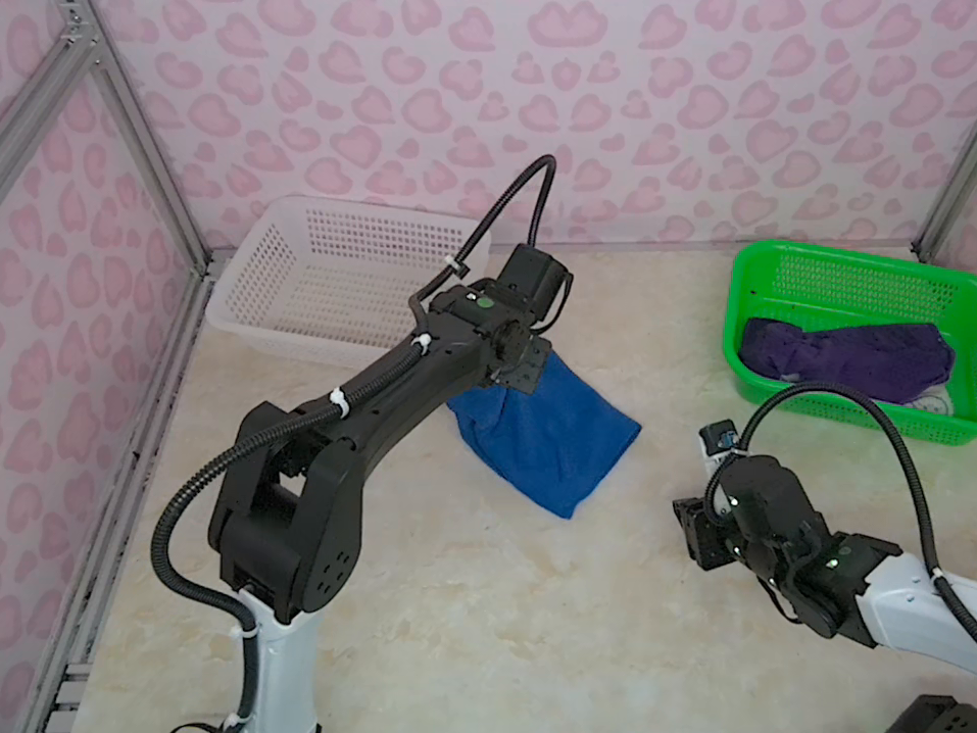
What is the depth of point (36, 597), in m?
0.88
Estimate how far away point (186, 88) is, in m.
1.04
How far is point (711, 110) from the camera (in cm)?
107.5
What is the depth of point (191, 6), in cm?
95.5
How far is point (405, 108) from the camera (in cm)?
107.3
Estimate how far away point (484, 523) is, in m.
0.94
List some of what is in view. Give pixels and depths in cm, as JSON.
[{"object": "left diagonal aluminium strut", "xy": [58, 66], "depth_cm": 88.1}]
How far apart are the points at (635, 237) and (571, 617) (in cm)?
63.1
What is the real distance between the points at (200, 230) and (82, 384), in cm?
34.9
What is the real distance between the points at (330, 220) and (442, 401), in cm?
62.5
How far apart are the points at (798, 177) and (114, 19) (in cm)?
97.1
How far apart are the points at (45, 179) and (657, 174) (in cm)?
81.5
